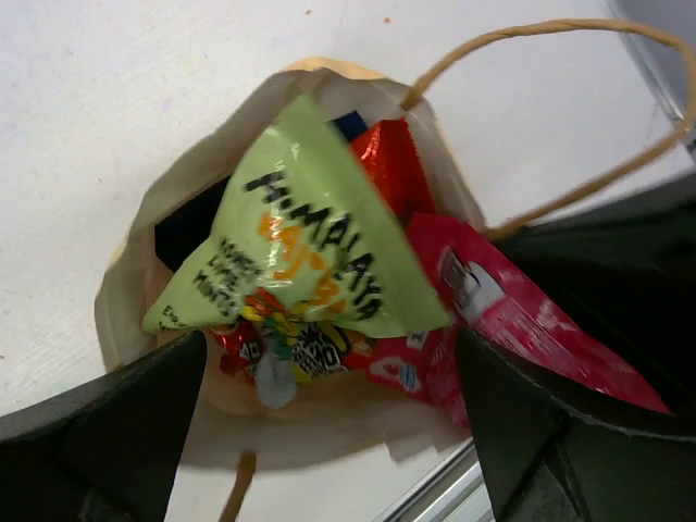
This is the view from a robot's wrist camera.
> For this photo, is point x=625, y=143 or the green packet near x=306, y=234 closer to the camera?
the green packet near x=306, y=234
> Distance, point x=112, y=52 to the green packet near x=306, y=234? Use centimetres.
approx. 27.6 cm
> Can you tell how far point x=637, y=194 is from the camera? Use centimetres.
approx. 11.5 cm
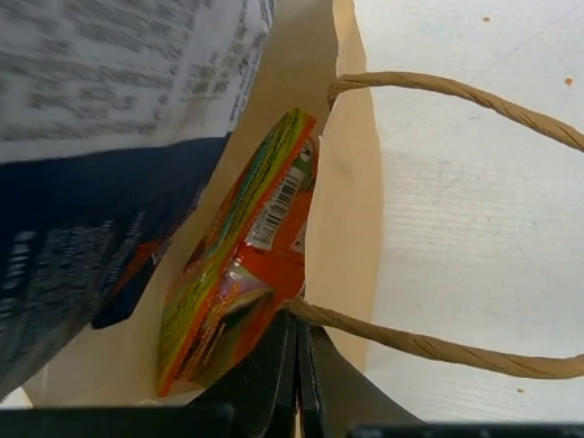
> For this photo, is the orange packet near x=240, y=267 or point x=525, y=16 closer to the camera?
the orange packet near x=240, y=267
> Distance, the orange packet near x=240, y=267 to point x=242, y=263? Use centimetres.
approx. 0.2 cm
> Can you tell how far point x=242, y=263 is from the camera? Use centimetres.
approx. 19.9 cm
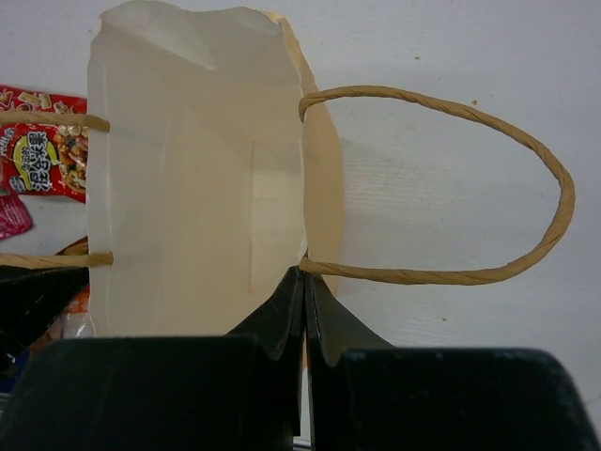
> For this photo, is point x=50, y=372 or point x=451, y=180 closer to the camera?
point x=50, y=372
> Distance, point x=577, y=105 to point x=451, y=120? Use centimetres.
approx. 10.8 cm
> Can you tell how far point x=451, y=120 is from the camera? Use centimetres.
approx. 33.1 cm
